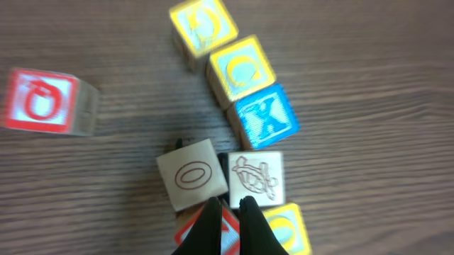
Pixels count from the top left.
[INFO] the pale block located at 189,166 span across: 0.030 metres
